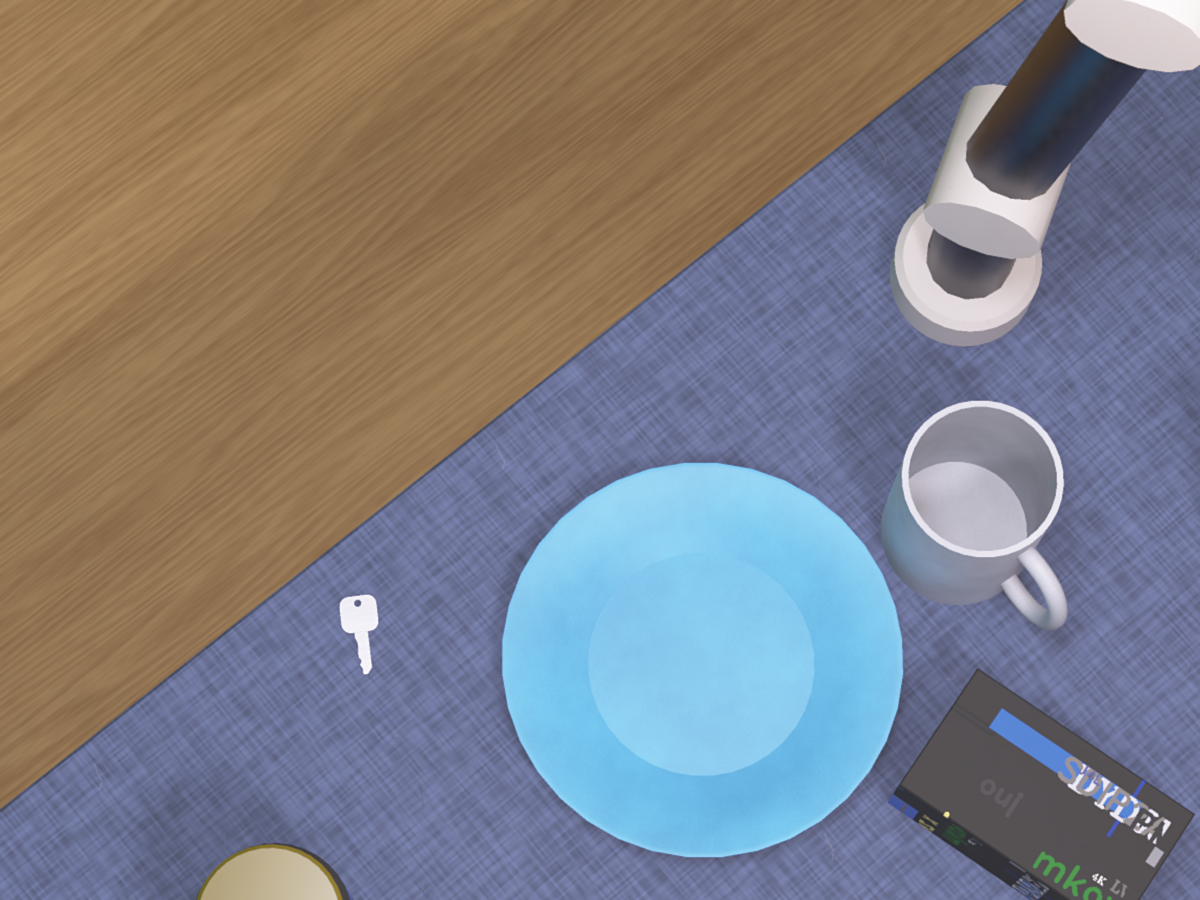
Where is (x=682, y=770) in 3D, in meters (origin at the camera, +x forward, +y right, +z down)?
(1.599, 0.042, 0.163)

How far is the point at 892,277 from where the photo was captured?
5.429 feet

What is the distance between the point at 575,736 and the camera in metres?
1.596

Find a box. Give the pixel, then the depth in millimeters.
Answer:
(1038,801), 1538 millimeters

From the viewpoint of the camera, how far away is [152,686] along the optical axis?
232.7cm

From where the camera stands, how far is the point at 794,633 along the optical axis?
5.305 feet

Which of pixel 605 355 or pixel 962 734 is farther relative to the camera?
pixel 605 355

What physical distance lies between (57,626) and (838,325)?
88.0 cm

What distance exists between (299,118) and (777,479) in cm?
92.4

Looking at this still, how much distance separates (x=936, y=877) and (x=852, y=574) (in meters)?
0.159

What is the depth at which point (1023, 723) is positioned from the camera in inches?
60.94

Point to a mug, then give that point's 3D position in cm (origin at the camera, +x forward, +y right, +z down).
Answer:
[977, 505], at (163.5, 19.6, 2.9)

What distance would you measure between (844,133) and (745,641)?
901mm

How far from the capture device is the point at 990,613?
1.624 metres

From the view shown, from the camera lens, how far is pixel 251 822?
5.232 feet

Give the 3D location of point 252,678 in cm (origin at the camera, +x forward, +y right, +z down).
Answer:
(161.3, -17.8, 11.7)

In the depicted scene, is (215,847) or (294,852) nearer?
(294,852)

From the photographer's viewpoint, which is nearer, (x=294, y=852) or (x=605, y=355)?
(x=294, y=852)

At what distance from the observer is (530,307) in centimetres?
240.3
